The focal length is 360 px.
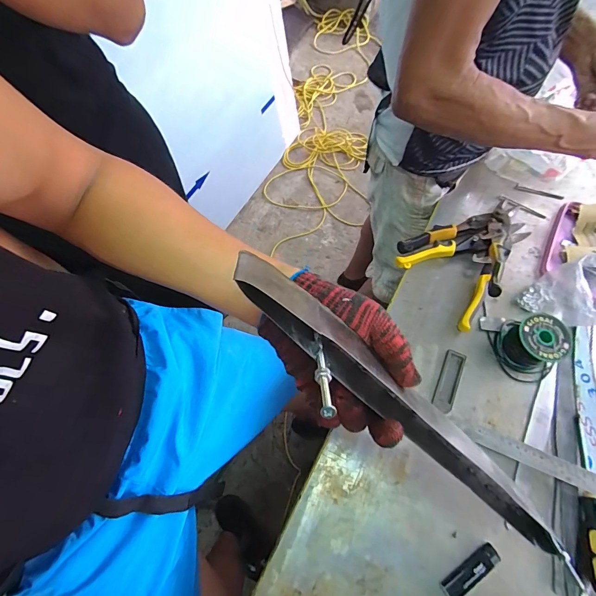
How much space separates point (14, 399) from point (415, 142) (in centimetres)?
61.6

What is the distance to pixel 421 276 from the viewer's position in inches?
23.91

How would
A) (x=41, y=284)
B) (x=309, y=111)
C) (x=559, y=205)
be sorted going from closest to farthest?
(x=41, y=284) → (x=559, y=205) → (x=309, y=111)

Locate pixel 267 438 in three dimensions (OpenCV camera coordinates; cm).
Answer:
(-10.1, 46.7, 119.1)

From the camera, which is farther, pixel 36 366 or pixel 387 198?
pixel 387 198

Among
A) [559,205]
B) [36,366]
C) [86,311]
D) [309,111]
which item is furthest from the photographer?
[309,111]

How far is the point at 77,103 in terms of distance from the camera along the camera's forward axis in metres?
0.414

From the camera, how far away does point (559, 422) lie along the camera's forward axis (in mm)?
506

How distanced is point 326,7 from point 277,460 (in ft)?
8.035

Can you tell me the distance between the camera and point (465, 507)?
46.3 centimetres

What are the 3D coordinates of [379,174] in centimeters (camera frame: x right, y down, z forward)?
(16.5, -24.9, 72.3)

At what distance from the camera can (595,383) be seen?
20.84 inches

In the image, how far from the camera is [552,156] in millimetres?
709

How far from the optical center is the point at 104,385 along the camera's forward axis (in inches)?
13.27

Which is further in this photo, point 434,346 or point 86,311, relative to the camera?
point 434,346

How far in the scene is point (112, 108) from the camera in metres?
0.436

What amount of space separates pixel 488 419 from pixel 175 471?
431 millimetres

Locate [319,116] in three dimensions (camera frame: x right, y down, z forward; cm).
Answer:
(11.4, -95.9, 188.8)

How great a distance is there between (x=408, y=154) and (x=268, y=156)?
3.516ft

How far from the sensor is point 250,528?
3.490 feet

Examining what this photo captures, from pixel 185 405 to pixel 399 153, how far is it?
54.3cm

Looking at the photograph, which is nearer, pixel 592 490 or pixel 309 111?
pixel 592 490

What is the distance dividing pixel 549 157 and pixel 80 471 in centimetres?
90.1
